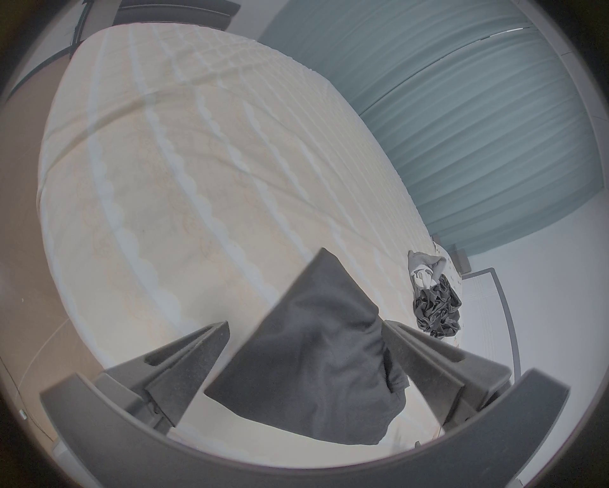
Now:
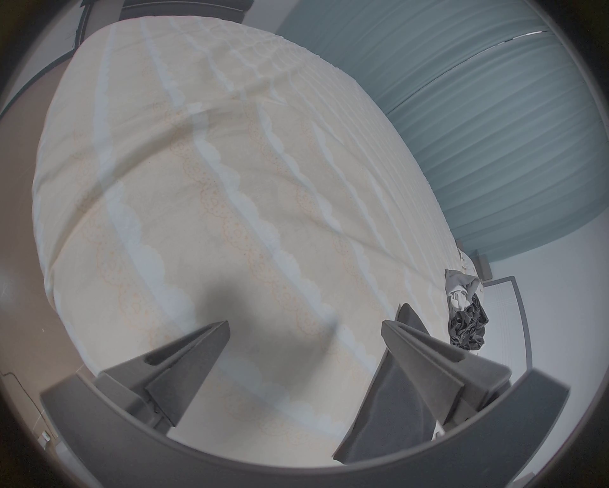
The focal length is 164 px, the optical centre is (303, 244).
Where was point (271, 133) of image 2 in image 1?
[203, 107]
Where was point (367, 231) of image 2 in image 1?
[282, 179]
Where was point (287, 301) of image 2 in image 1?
[175, 206]
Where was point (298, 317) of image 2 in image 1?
[182, 219]
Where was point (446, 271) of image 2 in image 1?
[410, 252]
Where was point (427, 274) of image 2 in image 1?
[376, 243]
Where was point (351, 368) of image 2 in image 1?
[235, 286]
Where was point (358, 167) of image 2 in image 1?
[290, 135]
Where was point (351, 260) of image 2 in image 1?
[252, 193]
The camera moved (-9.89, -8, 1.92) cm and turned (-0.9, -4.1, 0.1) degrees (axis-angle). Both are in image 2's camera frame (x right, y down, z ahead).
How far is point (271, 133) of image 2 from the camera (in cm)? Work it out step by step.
Same point in image 1: (203, 107)
Lens distortion: too large to triangulate
Estimated depth ≈ 15.9 cm
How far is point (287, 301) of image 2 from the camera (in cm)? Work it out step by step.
Same point in image 1: (175, 206)
Lens distortion: too large to triangulate
Estimated depth ≈ 11.8 cm
